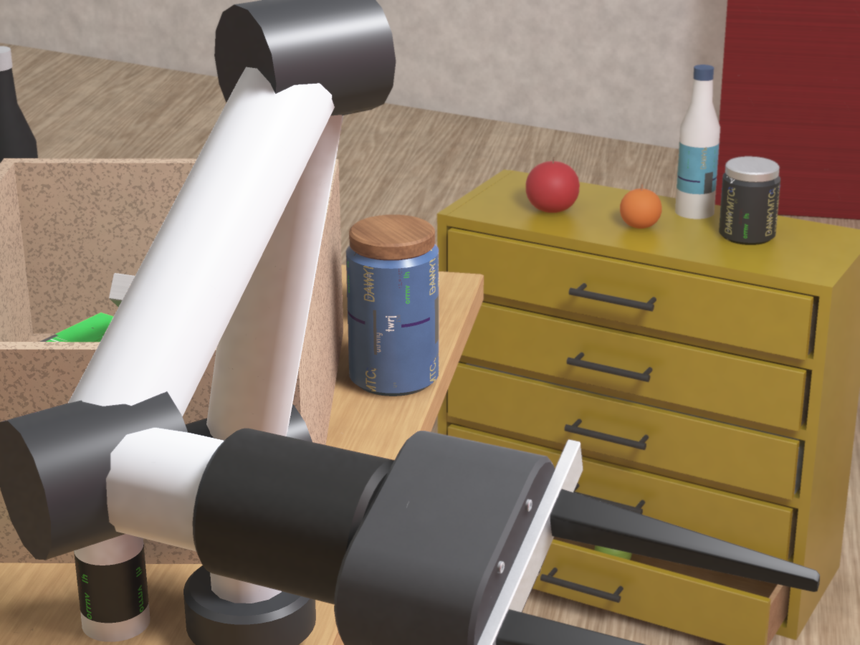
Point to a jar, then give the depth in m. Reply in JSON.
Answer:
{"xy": [393, 304], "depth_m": 1.405}

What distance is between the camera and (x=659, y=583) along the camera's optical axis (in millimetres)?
2555

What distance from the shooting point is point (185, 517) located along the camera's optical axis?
0.737m

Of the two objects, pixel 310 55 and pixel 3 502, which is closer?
pixel 310 55

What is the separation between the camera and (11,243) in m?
1.484

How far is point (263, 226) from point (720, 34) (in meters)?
3.896

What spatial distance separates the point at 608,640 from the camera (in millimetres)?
668

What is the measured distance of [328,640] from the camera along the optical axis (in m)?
1.119

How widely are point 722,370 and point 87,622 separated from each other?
149.2 cm

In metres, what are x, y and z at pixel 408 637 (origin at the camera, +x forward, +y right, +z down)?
(0.678, -0.009, 0.127)

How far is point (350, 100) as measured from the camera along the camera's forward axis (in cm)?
88.2

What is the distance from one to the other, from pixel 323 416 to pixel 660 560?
151.0 cm

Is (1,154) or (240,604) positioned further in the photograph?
(1,154)

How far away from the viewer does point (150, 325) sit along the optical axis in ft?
2.585

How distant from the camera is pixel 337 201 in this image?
1484mm

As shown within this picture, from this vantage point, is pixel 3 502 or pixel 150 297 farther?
pixel 3 502

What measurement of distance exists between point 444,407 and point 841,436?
24.81 inches

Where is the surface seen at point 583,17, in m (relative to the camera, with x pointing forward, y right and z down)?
(4.734, 0.433, -0.860)
